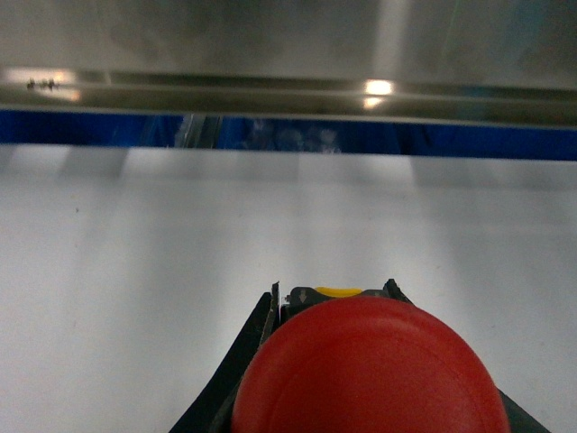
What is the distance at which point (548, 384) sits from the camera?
0.807 feet

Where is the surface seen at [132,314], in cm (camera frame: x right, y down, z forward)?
(-11.6, 6.3, 25.7)

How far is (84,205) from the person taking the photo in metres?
0.303

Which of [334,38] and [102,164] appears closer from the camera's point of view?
[334,38]

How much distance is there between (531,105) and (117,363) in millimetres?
331

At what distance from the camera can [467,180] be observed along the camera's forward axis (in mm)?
333

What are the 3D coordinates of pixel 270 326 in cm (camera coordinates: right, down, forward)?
(-0.6, 2.2, 8.1)

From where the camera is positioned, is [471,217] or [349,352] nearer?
[349,352]

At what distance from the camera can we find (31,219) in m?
0.294

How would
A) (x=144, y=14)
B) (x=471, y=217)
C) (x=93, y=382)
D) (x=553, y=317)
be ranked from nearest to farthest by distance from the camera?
1. (x=144, y=14)
2. (x=93, y=382)
3. (x=553, y=317)
4. (x=471, y=217)

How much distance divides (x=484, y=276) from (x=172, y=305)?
0.239 meters

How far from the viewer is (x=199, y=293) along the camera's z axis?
10.53 inches

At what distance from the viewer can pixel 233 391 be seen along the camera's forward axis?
0.063 metres

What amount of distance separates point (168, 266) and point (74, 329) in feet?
0.243

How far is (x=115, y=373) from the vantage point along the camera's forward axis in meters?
0.237

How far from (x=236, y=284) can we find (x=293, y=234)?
0.060 metres

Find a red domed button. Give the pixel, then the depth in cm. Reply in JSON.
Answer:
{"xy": [370, 370], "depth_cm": 6.0}

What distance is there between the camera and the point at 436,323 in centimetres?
6.5
